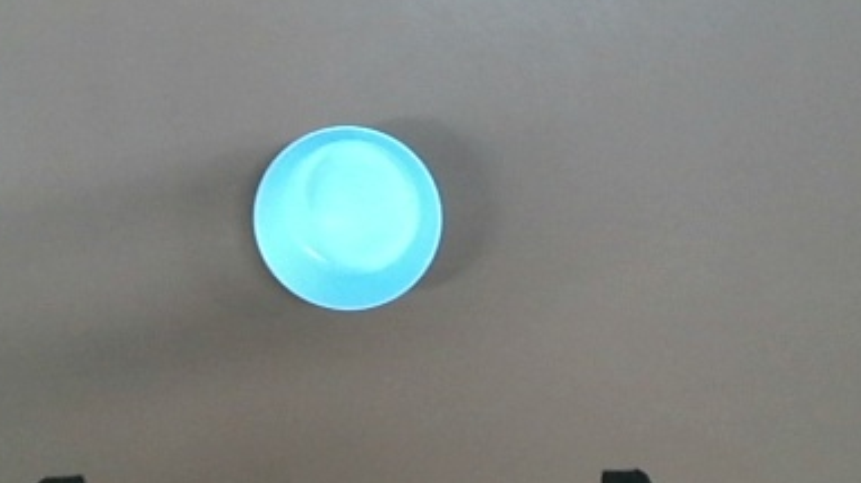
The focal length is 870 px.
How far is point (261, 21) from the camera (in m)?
0.584
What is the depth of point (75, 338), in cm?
61.8
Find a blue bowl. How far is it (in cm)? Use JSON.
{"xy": [345, 207], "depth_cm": 59.6}
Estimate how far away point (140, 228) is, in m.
0.606
